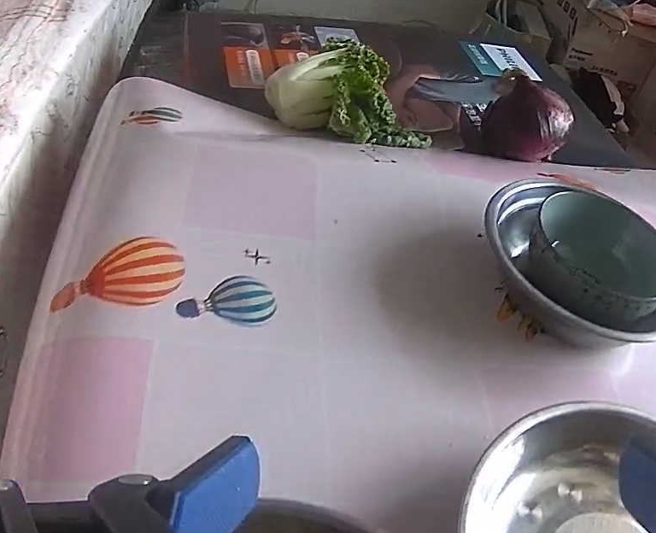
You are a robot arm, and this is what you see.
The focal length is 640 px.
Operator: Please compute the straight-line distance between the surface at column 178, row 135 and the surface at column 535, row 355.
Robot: 34.2 cm.
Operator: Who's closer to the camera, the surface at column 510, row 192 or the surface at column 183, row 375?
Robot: The surface at column 183, row 375.
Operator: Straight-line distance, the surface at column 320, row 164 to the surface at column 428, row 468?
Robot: 27.7 cm.
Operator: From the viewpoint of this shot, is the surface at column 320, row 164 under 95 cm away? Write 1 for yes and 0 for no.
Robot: 1
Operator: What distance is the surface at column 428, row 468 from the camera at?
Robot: 34.2 cm.
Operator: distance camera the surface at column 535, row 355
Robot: 41.5 cm.
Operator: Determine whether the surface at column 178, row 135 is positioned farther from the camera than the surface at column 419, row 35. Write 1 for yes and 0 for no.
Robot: 0
